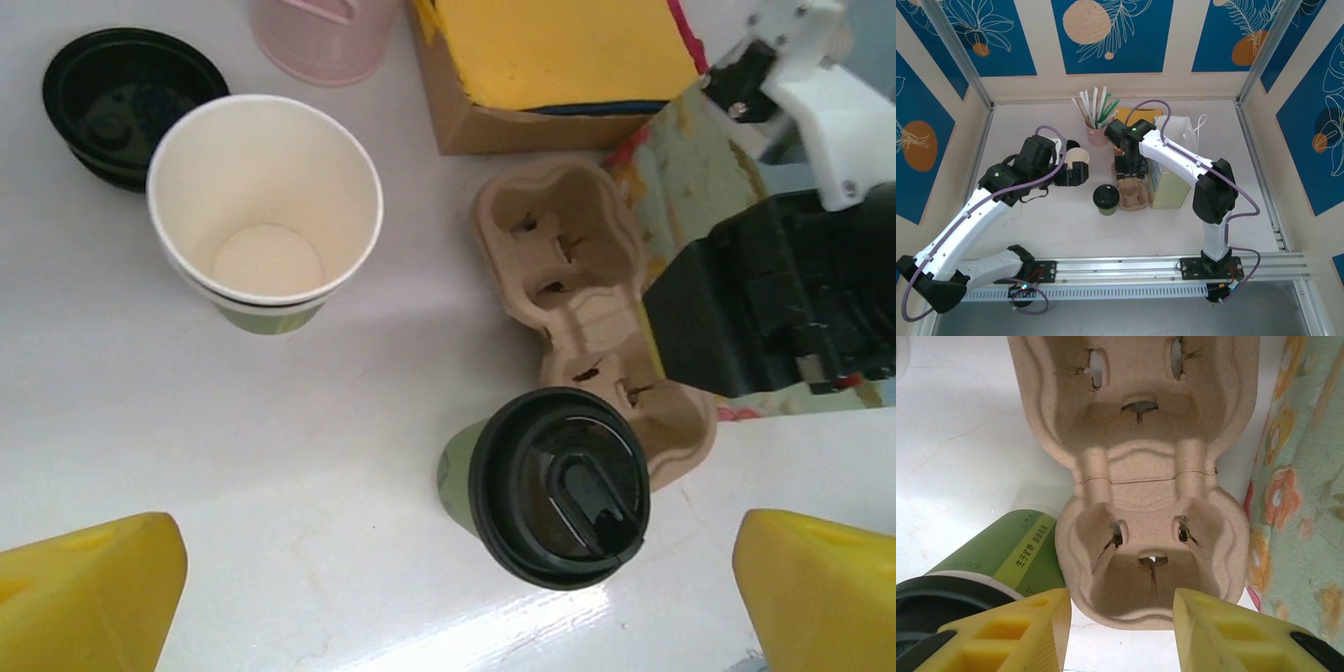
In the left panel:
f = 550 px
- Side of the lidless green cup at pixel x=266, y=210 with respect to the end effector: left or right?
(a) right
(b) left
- (b)
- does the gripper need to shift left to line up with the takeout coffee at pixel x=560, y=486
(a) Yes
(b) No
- (b)
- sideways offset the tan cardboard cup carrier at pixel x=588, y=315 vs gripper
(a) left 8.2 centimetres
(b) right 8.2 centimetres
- (b)
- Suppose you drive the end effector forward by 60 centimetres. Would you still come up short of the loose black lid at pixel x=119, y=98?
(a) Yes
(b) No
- (b)
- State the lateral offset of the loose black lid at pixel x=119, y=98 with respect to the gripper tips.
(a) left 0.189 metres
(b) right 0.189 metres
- (a)
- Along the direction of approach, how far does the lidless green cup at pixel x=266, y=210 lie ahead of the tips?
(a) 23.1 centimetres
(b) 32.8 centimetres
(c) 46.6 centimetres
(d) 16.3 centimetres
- (a)
